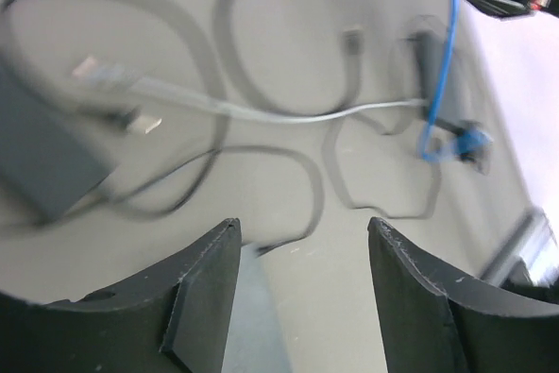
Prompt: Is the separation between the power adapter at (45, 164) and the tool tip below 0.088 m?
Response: No.

